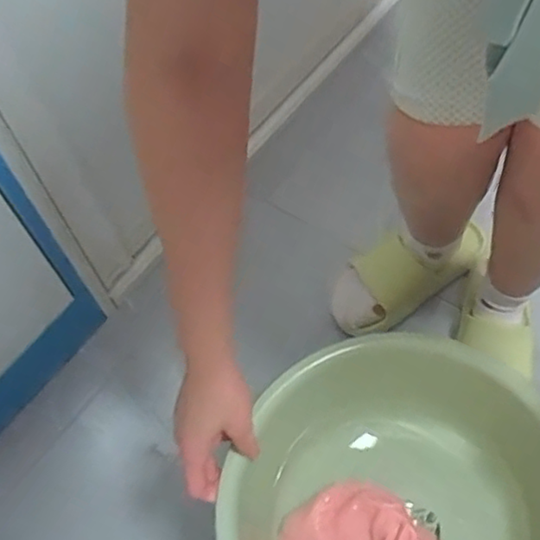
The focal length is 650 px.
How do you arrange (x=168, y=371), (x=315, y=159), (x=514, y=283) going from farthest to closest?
(x=315, y=159)
(x=168, y=371)
(x=514, y=283)

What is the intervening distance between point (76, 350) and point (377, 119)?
696 mm

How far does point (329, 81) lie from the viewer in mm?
1186

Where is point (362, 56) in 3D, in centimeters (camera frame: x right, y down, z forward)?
(17.1, -38.4, 120.4)

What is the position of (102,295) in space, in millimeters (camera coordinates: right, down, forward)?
(-222, 37, 894)

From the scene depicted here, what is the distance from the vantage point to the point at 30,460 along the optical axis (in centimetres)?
82.5

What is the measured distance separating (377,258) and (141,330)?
340 millimetres

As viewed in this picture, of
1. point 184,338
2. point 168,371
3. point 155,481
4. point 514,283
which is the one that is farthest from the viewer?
point 168,371

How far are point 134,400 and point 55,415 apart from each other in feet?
0.328

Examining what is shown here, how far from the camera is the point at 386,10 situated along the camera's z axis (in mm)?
1183

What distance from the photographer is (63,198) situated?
0.773 metres

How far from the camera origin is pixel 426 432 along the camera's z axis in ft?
2.109

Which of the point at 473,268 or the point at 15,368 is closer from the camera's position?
the point at 15,368

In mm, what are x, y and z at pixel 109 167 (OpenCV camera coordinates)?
(-195, -124, 841)

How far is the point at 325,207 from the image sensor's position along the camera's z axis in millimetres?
1224

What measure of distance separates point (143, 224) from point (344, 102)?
48.1 cm

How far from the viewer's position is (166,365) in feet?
3.014

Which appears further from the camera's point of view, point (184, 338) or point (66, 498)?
point (66, 498)

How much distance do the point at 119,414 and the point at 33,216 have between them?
0.292 m

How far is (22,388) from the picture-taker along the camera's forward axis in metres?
0.834

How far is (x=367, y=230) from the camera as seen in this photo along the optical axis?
1.249 metres

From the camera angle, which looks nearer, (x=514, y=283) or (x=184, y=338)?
(x=184, y=338)
